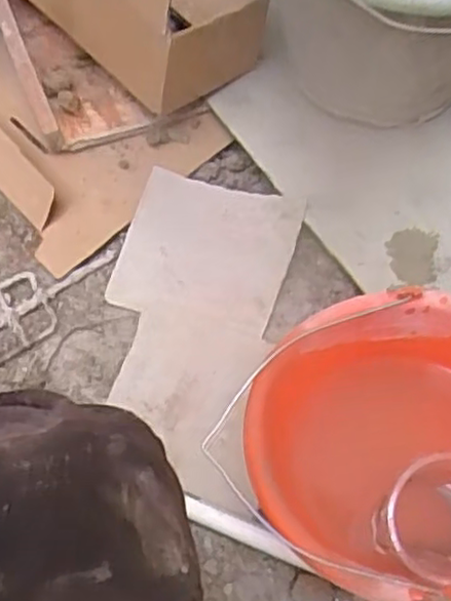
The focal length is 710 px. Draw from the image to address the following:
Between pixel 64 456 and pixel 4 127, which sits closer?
pixel 64 456

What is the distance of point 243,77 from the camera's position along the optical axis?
785 millimetres

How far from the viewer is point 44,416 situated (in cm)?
29.2

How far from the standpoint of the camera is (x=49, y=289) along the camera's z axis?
2.459 feet

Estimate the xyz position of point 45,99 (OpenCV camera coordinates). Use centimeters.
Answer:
(-19.5, -21.5, 79.5)

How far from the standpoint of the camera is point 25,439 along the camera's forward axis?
277mm

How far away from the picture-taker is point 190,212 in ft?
2.456

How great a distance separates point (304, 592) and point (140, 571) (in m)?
0.396

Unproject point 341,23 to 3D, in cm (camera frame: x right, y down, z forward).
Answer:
(10.1, -24.0, 64.1)

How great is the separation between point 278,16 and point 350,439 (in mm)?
423

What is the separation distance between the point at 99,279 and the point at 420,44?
38.5 centimetres

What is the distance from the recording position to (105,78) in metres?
0.818

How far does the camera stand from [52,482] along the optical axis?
261mm

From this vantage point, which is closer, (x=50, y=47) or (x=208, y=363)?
(x=208, y=363)

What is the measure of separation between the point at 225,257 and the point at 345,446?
22.4 cm

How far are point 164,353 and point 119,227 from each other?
151 millimetres

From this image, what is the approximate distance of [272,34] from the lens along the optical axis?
0.755 metres

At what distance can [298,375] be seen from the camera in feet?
1.821

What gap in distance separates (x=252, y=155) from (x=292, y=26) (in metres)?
0.137

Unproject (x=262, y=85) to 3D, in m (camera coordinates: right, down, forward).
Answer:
(0.040, -0.229, 0.786)

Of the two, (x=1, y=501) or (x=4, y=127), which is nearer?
(x=1, y=501)

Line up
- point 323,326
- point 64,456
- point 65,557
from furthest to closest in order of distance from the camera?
1. point 323,326
2. point 64,456
3. point 65,557

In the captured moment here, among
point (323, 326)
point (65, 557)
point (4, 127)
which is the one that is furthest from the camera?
point (4, 127)
